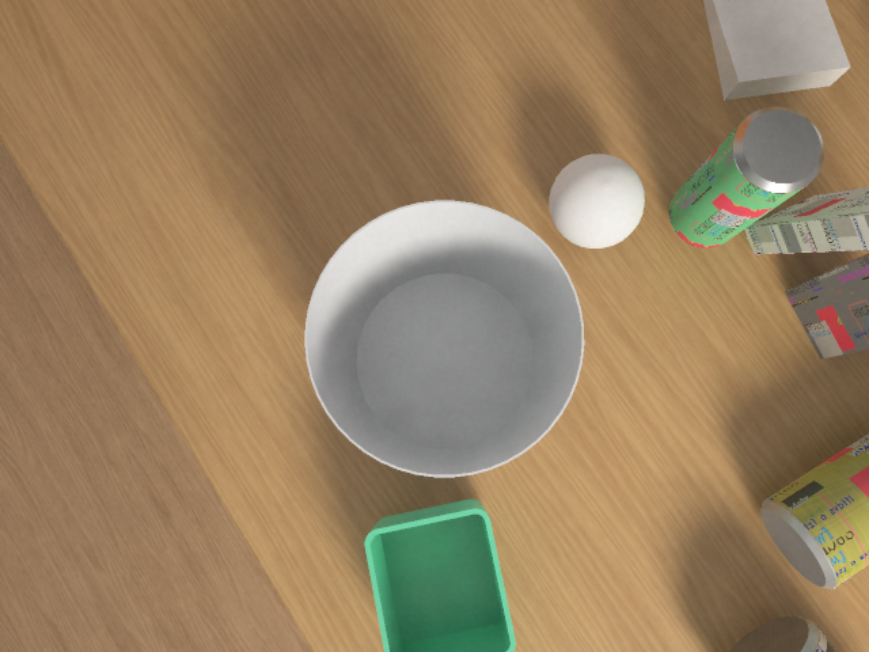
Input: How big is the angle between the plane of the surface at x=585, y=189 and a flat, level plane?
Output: about 24°
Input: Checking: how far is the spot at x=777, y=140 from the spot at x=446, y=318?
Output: about 247 millimetres
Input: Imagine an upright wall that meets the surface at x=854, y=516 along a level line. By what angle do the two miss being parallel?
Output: about 79°
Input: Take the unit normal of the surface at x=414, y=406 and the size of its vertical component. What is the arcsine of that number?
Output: about 90°
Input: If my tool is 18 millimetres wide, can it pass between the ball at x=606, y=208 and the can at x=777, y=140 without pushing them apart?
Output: yep
